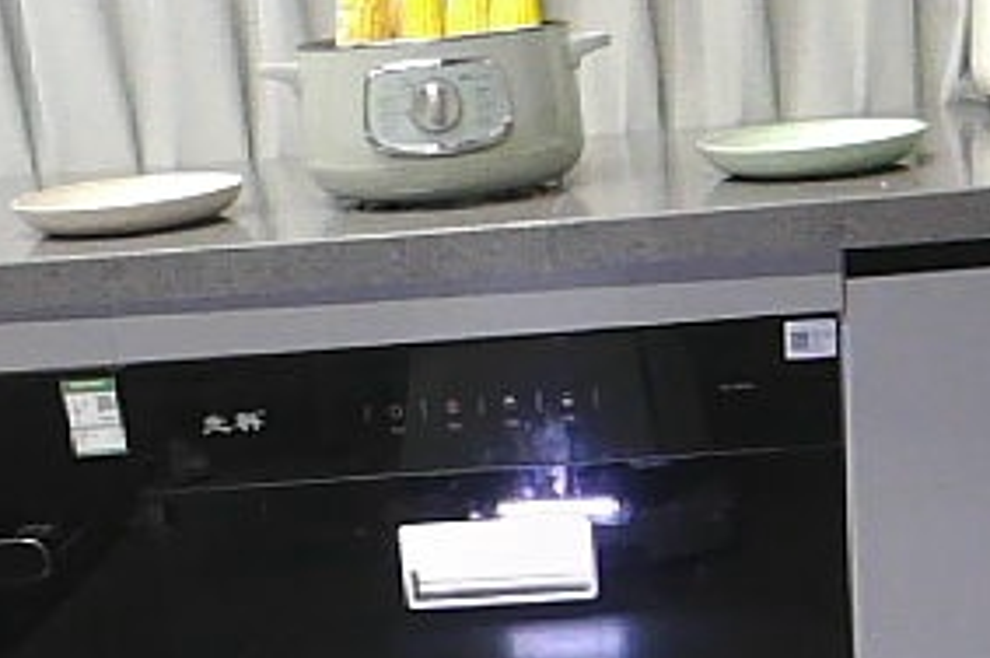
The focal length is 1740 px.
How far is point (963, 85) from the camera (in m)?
1.907
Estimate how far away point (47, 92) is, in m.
1.967
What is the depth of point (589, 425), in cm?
142.1
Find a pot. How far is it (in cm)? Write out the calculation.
Pixel: (463, 117)
Edges: (434, 39), (447, 196)
Apparent size = sqrt((447 - 434)**2 + (196 - 39)**2) = 158 px
Real size ~ 12.4 cm
Depth = focal length * real size / apparent size = 1740 * 12.4 / 158 = 136.6 cm
